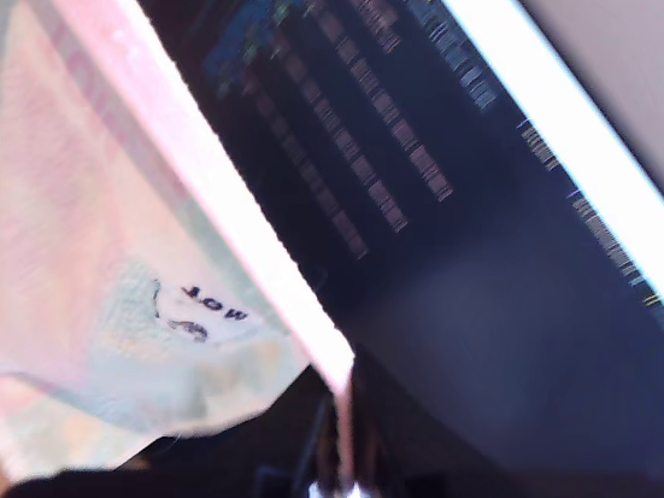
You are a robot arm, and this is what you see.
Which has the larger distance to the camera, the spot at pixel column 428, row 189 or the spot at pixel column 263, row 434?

The spot at pixel column 428, row 189.

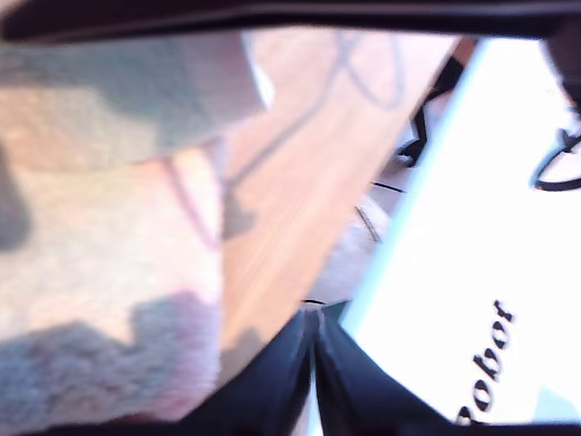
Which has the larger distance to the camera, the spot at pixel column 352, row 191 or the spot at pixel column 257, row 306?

The spot at pixel column 352, row 191.

